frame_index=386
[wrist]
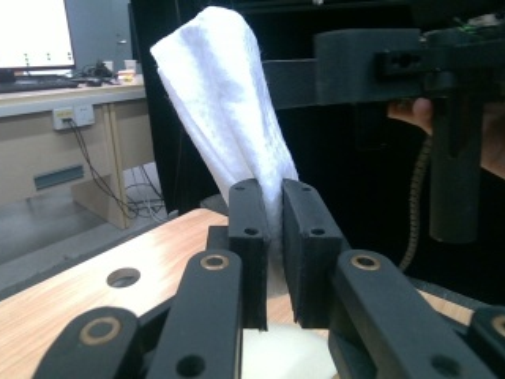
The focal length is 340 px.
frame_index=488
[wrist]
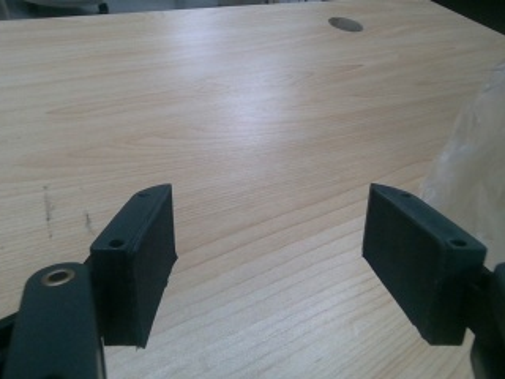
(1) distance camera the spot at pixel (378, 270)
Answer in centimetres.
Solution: 9.7 centimetres.
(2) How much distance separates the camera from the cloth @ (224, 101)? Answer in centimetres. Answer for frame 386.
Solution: 9.3 centimetres.
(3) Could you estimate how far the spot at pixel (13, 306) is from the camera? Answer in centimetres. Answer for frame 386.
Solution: 44.4 centimetres.
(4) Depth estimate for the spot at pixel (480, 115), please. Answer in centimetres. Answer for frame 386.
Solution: 21.2 centimetres.
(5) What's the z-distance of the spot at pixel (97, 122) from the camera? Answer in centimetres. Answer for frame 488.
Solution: 26.1 centimetres.
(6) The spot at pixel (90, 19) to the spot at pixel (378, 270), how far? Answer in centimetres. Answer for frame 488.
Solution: 41.6 centimetres.
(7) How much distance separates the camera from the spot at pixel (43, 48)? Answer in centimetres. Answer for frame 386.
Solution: 153.3 centimetres.
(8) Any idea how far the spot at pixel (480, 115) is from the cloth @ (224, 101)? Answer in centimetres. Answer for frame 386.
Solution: 18.8 centimetres.
